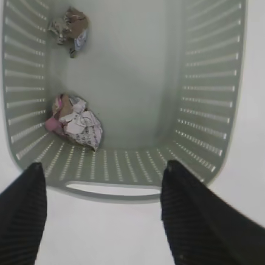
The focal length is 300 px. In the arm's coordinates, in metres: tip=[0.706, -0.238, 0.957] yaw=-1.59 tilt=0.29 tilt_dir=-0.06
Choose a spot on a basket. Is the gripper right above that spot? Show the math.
Basket: at (208, 95)
Spot straight below the gripper: (97, 111)
Offset right in the image ≈ 0.087 m
Offset up in the image ≈ 0.020 m
Image right, in the arm's axes = (cos(yaw), sin(yaw)) = (cos(-1.59), sin(-1.59)) = (-0.019, -1.000)
Image up, in the arm's axes = (-sin(yaw), cos(yaw)) = (1.000, -0.019)
Move = offset right · image right + offset up · image up = 0.087 · (-0.019, -1.000) + 0.020 · (1.000, -0.019) = (0.018, -0.087) m
Target = tip + move = (0.706, -0.238) + (0.018, -0.087) = (0.724, -0.325) m
Length of the move = √(0.018² + (-0.087)²) = 0.089 m
Lined up (within 0.02 m)? 0.089 ≥ 0.02, so no
